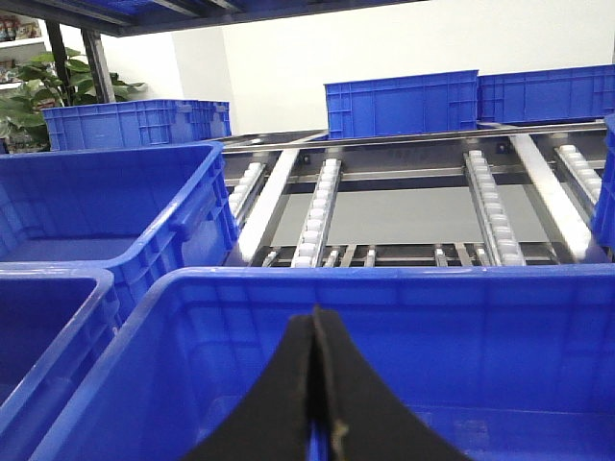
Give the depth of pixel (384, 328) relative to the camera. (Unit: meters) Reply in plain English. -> The distance from the camera to pixel (384, 328) is 0.42 meters.
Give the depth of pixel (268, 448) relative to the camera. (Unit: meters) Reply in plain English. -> The distance from the camera to pixel (268, 448) is 0.06 meters.
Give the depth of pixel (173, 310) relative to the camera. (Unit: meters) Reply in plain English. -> The distance from the camera to pixel (173, 310) is 0.43 meters.
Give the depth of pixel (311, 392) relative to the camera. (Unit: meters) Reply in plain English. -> The distance from the camera to pixel (311, 392) is 0.09 meters.
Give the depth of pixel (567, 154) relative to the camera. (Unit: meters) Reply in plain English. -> The distance from the camera to pixel (567, 154) is 0.95 meters.
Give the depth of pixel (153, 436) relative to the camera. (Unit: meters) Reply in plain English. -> The distance from the camera to pixel (153, 436) is 0.39 meters.
